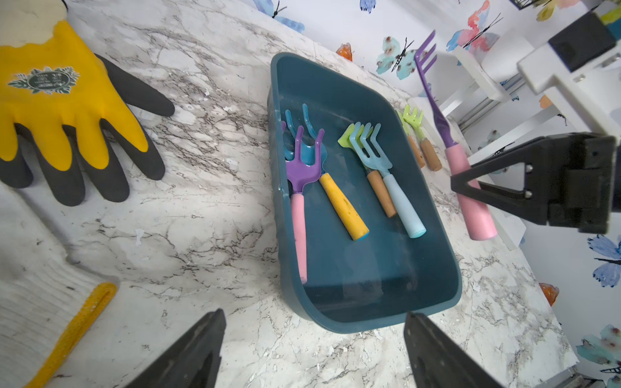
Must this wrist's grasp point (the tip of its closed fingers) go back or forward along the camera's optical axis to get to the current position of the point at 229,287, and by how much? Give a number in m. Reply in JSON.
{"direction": "forward", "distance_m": 0.119}

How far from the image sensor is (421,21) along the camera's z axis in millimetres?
556

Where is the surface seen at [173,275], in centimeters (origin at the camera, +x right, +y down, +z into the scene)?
(-12.7, 6.6, 19.7)

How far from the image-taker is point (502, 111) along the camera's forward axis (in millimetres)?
739

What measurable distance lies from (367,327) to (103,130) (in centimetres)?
31.2

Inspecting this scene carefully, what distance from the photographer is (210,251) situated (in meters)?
0.220

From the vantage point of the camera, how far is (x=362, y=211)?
0.343 metres

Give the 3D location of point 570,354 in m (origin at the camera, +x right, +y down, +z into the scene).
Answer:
(0.539, 0.306, 0.452)

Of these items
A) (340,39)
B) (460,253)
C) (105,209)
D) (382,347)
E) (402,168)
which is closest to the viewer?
(105,209)

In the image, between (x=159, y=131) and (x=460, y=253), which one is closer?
(x=159, y=131)

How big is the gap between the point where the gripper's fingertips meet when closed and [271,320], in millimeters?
147

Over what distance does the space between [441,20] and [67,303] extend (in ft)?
2.679

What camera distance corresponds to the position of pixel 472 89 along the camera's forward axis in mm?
588

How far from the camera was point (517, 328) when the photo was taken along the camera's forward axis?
1.333 feet

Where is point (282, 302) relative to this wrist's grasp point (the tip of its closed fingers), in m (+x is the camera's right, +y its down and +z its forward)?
(-0.033, 0.054, 0.137)

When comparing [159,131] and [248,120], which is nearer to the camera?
[159,131]

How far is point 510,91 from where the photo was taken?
690mm

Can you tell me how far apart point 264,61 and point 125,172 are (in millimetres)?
297

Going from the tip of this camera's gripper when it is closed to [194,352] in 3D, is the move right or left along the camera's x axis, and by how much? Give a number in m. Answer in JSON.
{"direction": "left", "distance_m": 0.041}

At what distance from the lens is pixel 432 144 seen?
59.6 cm

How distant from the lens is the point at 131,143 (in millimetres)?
207

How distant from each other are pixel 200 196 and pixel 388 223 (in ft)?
0.910

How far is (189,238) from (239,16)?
42.6 cm

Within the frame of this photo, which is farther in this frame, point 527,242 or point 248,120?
point 527,242

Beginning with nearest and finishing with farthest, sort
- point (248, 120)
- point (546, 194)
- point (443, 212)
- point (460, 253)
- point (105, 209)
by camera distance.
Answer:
point (546, 194), point (105, 209), point (248, 120), point (460, 253), point (443, 212)

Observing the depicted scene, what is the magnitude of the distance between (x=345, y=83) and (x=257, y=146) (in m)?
0.192

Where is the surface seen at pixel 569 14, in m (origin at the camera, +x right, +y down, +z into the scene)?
(0.674, -0.454, 0.573)
